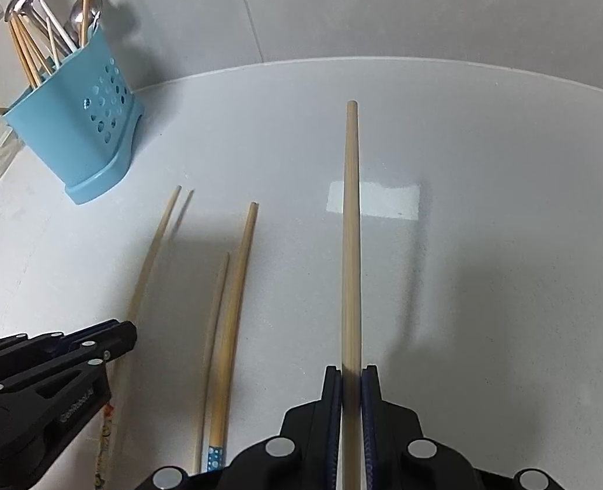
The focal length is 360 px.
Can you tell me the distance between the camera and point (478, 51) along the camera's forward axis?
297 millimetres

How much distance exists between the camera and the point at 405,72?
319 millimetres

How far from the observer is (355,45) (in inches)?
13.30

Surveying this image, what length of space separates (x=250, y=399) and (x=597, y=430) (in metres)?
0.194

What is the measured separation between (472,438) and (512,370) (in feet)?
0.139

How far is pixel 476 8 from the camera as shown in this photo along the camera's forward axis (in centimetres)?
26.0

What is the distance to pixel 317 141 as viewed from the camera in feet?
0.924

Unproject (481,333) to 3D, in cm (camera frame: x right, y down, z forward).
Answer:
(9.6, 4.6, 17.1)

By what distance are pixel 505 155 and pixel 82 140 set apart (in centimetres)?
35.6

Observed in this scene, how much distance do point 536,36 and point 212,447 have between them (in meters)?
0.430

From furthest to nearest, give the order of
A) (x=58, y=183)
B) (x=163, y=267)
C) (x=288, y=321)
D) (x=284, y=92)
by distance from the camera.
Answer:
1. (x=58, y=183)
2. (x=284, y=92)
3. (x=163, y=267)
4. (x=288, y=321)

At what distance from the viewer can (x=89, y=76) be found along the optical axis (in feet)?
0.888

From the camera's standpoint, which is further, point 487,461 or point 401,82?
point 401,82

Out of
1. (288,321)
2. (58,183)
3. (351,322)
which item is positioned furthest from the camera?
(58,183)

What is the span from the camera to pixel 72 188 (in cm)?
31.1

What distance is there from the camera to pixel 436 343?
0.175 meters

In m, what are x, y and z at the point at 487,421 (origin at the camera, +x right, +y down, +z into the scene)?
(0.091, 0.087, 0.145)

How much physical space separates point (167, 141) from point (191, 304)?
19.3cm

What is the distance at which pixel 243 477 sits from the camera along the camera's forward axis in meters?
0.061

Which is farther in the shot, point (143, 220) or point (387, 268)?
point (143, 220)

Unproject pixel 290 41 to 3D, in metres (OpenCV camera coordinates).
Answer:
(-0.019, -0.223, 0.349)

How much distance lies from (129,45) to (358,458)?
49.5 centimetres

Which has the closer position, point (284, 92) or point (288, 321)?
point (288, 321)
